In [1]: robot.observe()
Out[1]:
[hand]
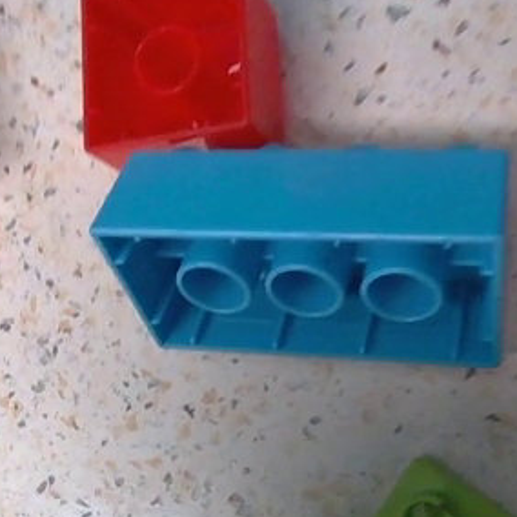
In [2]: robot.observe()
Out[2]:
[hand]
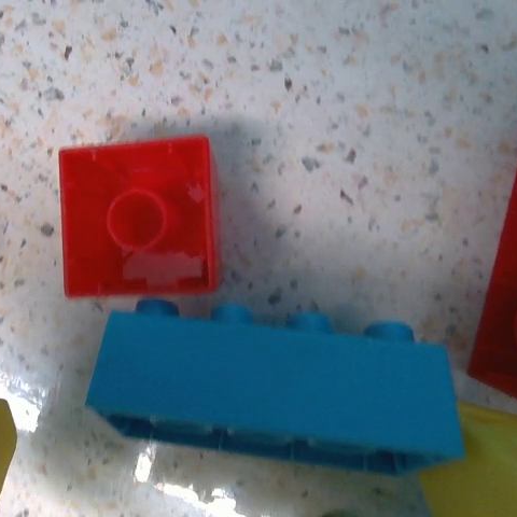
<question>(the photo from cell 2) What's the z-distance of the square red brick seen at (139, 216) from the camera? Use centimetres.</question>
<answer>9.2cm</answer>
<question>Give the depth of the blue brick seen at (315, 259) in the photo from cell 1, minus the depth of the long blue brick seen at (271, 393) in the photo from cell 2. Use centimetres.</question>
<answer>3.8cm</answer>
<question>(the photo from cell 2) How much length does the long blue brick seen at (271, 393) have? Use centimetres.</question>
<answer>6.3cm</answer>
